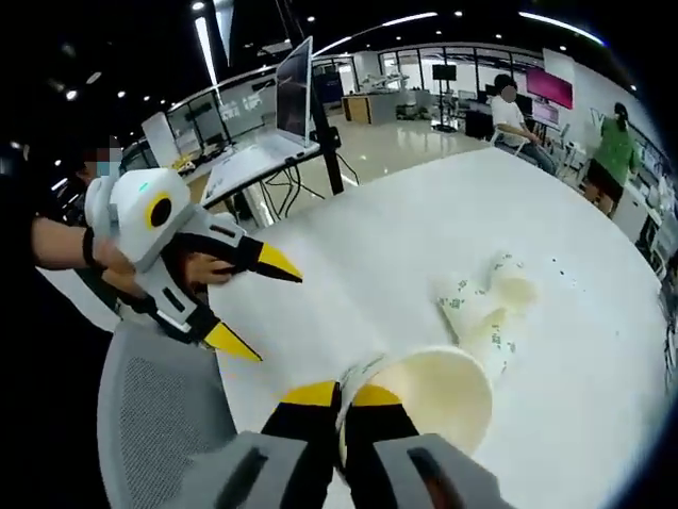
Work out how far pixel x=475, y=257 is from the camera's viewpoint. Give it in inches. 13.6 inches.
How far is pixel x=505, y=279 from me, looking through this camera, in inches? 9.5 inches.
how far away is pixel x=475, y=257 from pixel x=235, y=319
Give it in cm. 43.0 centimeters.
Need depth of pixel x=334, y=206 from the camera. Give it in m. 0.531 meters.
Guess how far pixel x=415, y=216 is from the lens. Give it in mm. 454 millimeters.
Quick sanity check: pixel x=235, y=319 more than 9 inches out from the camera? Yes.
